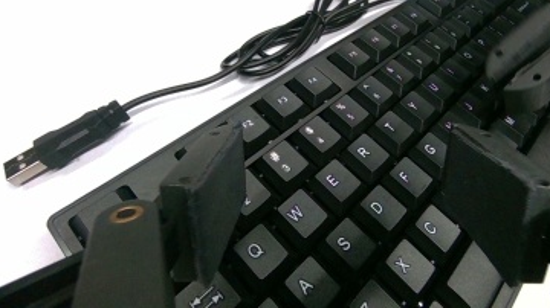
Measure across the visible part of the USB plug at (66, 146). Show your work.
Physical size ~ 1.3 cm
Opposite edges: (57, 130), (73, 158)
Size in the image = sqrt((73 - 57)**2 + (158 - 130)**2) = 32 px
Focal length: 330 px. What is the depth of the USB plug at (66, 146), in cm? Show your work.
Distance = focal length * physical size / size in the image = 330 * 1.3 / 32 = 13.4 cm
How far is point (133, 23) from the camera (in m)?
0.186
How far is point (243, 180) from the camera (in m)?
0.094
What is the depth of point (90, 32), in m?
0.177
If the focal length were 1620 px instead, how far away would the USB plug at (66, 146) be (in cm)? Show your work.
Distance = focal length * physical size / size in the image = 1620 * 1.3 / 32 = 65.8 cm
